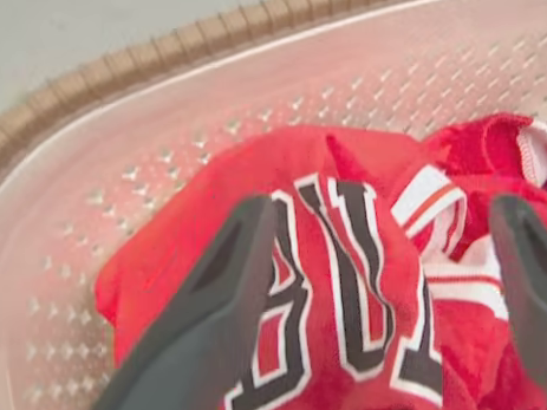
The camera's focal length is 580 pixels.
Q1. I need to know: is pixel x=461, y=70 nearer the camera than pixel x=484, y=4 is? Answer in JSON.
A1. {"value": false}

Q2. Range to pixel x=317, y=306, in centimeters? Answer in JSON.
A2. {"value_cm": 14.0}

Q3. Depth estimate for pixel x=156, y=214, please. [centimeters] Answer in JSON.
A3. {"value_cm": 21.2}

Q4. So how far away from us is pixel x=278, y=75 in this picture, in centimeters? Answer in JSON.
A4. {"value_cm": 19.0}

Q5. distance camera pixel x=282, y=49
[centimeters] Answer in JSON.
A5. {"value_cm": 18.2}

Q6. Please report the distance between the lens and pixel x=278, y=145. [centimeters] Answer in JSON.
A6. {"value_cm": 18.2}

